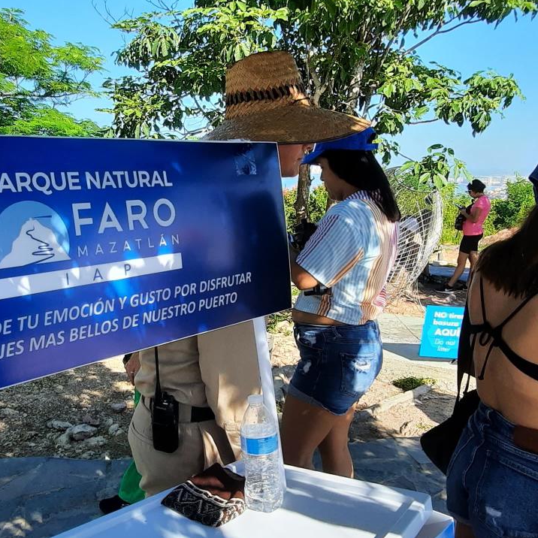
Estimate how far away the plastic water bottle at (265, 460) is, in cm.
177.4
